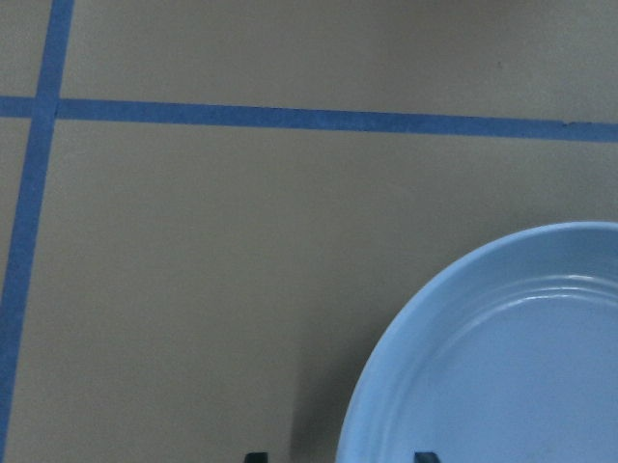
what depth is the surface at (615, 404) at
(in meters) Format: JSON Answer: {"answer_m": 0.175}
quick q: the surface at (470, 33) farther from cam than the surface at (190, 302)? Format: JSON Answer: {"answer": true}
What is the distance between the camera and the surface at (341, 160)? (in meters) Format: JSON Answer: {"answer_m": 0.197}
